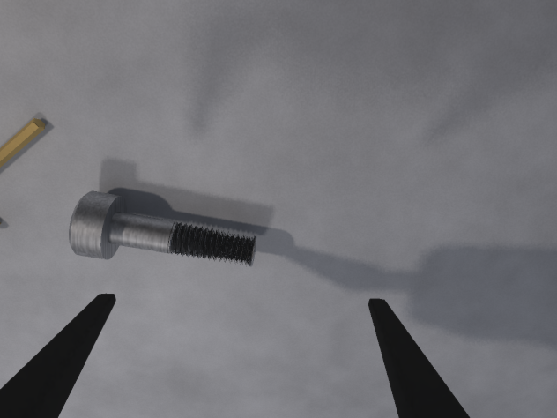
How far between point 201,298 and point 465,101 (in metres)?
0.17

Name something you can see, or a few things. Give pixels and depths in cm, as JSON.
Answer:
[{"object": "bolt", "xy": [117, 227], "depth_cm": 16.1}, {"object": "hex key", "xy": [18, 143], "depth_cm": 15.9}]

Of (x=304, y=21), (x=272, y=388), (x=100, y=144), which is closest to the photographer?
(x=304, y=21)

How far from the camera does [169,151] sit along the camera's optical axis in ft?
0.55

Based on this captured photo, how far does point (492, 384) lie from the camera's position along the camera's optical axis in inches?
9.60

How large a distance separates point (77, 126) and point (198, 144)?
2.15 inches

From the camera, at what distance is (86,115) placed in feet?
0.52

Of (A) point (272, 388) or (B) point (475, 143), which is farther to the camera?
(A) point (272, 388)

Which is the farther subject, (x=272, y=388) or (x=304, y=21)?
(x=272, y=388)

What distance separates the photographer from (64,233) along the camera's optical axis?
0.19m

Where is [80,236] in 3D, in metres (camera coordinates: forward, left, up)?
(0.153, 0.085, -0.012)

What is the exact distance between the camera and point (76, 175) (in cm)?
17.2

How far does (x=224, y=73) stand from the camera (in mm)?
151

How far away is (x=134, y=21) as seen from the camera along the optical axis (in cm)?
14.2

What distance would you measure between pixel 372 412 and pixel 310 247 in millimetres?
150

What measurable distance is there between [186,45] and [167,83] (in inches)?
0.70

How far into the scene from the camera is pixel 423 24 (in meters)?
0.14

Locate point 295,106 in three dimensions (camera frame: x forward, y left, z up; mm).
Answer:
(157, -8, 45)
